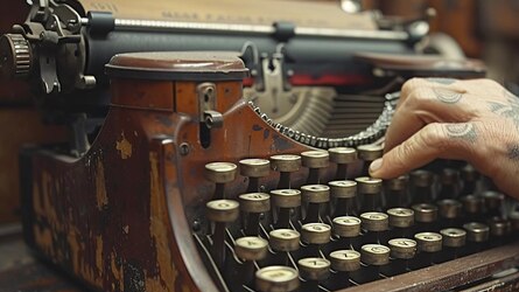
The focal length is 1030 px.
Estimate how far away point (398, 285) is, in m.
0.57
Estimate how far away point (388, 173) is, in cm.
64.1
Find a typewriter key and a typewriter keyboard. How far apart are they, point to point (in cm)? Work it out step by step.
Typewriter key: at (219, 223), depth ≈ 55.3 cm
Typewriter keyboard: at (353, 235), depth ≈ 58.8 cm
Difference across the image ≈ 7.2 cm
Depth difference = 58.8 − 55.3 = 3.5 cm
Distance = √(difference across the image² + depth difference²) = √(7.2² + 3.5²) = 8.0 cm
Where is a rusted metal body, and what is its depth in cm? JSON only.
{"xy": [161, 222], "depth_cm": 55.0}
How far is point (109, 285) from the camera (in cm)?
60.9
